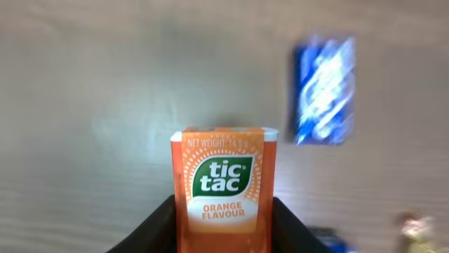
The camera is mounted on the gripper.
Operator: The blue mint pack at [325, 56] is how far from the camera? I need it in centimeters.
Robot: 20
